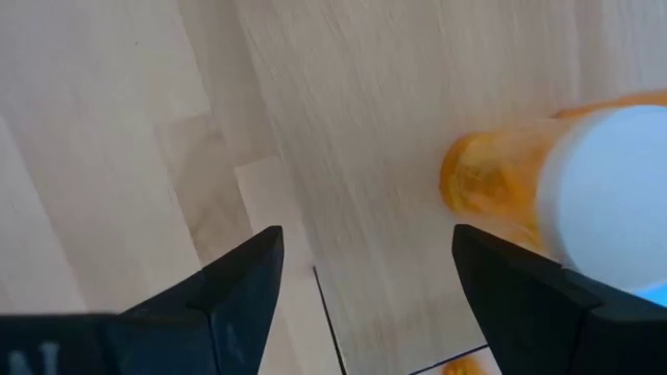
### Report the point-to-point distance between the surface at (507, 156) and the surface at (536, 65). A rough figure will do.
Approximately 6 cm.

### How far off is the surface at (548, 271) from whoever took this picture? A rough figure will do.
Approximately 7 cm.

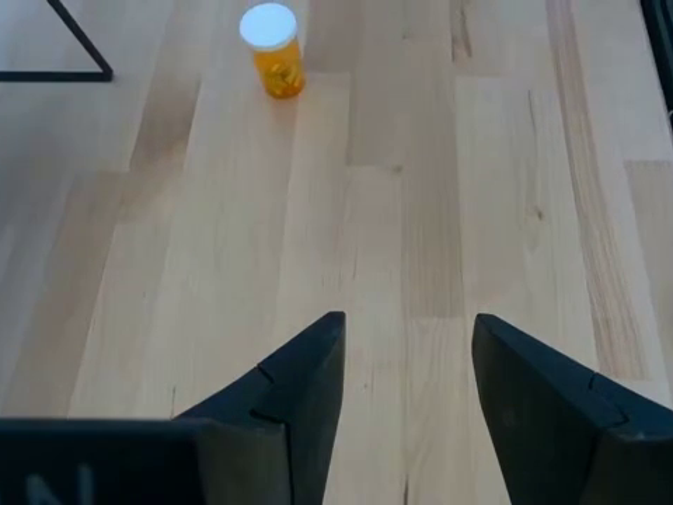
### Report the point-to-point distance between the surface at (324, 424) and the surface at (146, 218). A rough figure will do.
Approximately 35 cm.

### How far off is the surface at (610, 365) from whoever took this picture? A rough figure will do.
Approximately 31 cm.

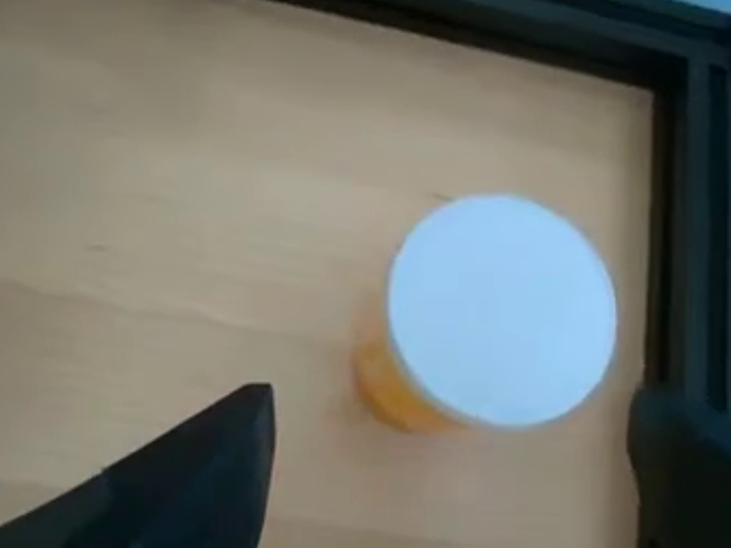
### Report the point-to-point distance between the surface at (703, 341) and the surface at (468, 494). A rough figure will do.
Approximately 8 cm.

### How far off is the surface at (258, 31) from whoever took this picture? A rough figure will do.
Approximately 22 cm.

